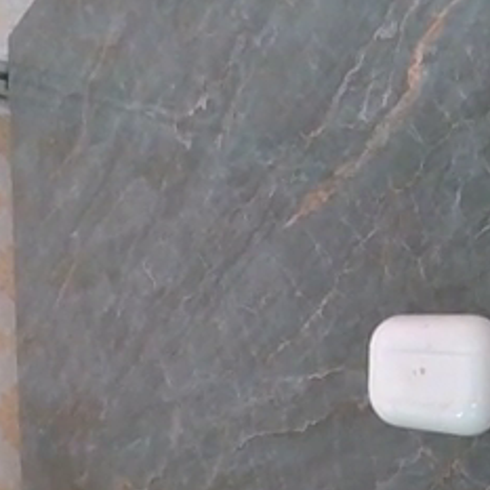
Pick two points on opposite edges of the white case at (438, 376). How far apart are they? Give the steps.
Actual span ≈ 4.3 cm
Edges: (438, 316), (438, 432)
Span in the image = 432 − 316 = 116 px
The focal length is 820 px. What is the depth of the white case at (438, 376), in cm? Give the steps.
Distance from the camera = focal length × actual span / span in the image = 820 × 4.3 / 116 = 30.4 cm
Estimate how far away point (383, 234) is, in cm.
35.8
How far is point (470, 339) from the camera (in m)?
0.296
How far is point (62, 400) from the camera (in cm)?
62.3
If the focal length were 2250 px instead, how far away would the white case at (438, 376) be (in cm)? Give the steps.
Distance from the camera = focal length × actual span / span in the image = 2250 × 4.3 / 116 = 83.4 cm
